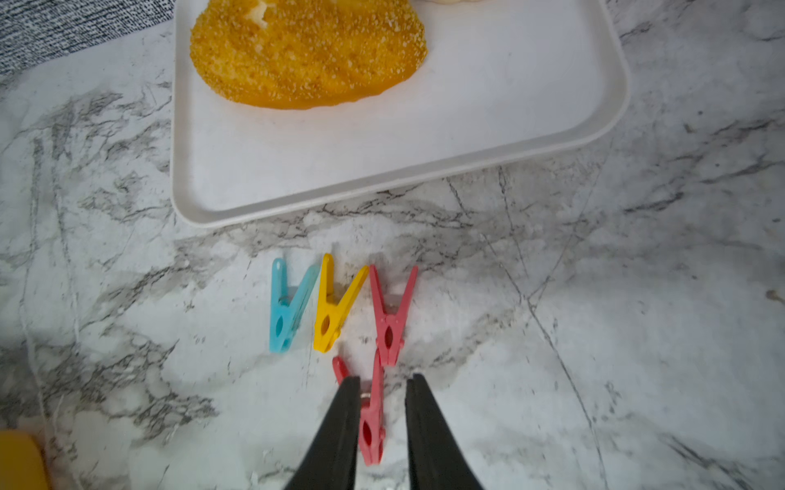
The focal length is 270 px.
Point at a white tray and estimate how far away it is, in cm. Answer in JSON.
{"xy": [519, 87], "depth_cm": 17.7}
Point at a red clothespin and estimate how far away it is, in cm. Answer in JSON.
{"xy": [391, 324], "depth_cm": 15.9}
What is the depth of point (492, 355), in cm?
15.6
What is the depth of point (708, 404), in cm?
13.3
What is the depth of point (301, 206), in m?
0.18
